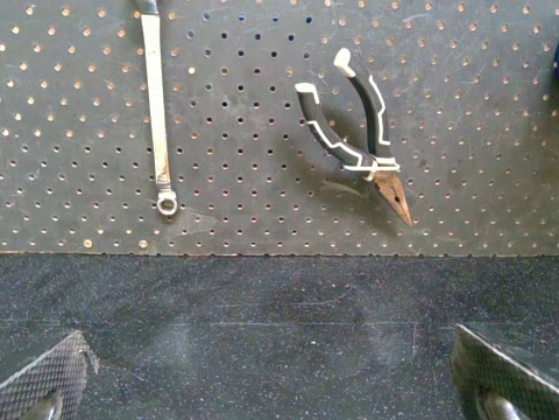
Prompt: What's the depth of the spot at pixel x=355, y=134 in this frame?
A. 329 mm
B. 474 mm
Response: A

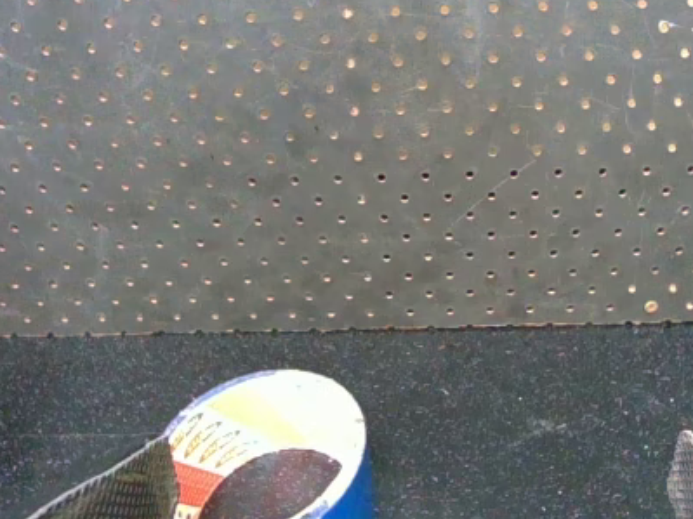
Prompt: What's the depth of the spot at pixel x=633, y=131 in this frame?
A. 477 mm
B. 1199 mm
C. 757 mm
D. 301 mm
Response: D

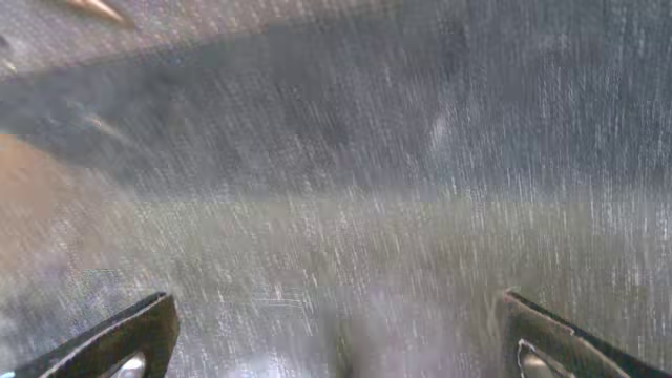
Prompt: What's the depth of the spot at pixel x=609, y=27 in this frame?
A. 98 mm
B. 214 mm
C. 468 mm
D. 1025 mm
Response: B

